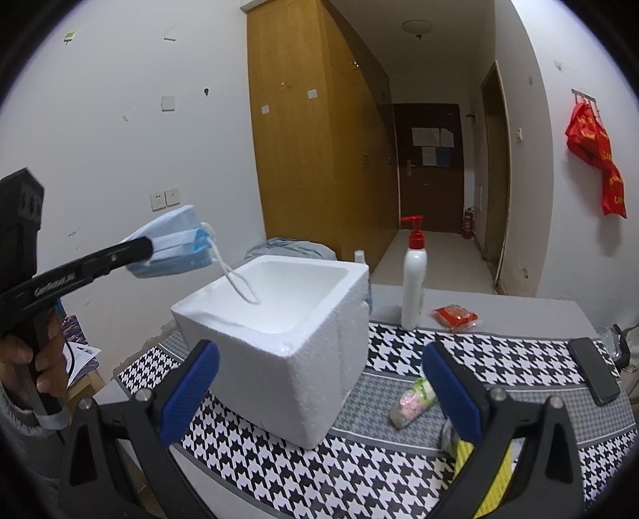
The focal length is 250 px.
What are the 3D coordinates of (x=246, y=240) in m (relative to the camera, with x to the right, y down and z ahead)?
(-0.507, -0.217, 1.619)

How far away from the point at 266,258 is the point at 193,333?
16.9 cm

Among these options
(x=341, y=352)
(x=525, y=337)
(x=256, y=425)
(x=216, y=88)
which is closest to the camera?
(x=341, y=352)

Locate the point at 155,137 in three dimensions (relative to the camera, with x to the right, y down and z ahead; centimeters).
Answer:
(-82.4, -67.3, 87.6)

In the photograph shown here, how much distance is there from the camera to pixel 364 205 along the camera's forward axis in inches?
78.99

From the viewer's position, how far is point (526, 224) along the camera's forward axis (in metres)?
1.18

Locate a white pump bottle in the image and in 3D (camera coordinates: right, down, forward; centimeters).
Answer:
[413, 279], at (15.2, 1.3, 37.8)

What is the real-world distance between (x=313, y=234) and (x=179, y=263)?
148.5 cm

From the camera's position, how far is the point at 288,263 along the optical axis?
13.42 inches

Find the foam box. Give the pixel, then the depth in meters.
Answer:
[279, 351], 0.167 meters

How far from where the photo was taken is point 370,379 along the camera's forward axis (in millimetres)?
326

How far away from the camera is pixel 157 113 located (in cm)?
84.1

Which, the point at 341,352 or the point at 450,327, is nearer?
the point at 341,352

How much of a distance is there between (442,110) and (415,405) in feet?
13.08

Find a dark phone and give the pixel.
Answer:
(595, 371)

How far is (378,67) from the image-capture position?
7.448ft

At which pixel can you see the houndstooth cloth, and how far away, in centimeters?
(399,347), 38.1 centimeters

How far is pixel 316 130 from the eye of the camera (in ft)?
4.33

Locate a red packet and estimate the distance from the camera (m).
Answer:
(455,317), 0.394 m

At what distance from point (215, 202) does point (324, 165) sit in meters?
0.70

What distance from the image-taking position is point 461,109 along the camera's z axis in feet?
8.48

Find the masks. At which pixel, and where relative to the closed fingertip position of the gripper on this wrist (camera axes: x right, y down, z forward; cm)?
[175, 248], offset (-11.5, -5.5, 3.9)

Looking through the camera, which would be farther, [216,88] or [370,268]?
[370,268]
